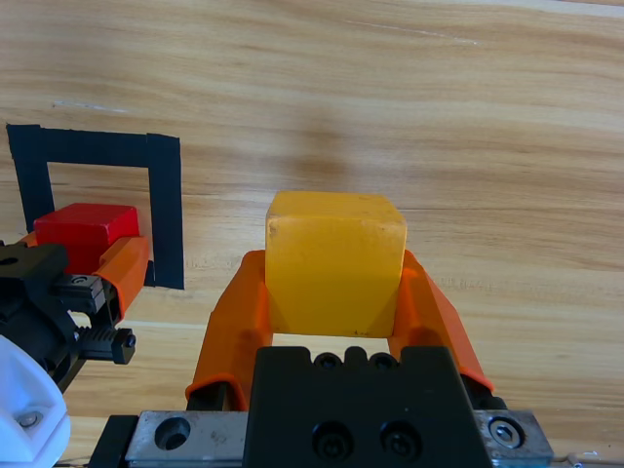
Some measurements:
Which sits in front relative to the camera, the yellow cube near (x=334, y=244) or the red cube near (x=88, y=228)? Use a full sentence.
Looking at the yellow cube near (x=334, y=244) and the red cube near (x=88, y=228), what sits nearer the lens is the yellow cube.
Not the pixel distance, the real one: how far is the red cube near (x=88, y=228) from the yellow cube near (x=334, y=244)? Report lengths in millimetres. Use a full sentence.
The vector from the red cube near (x=88, y=228) to the yellow cube near (x=334, y=244) has a length of 156 millimetres.
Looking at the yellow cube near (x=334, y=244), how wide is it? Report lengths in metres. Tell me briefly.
In reality, the yellow cube near (x=334, y=244) is 0.042 metres wide.
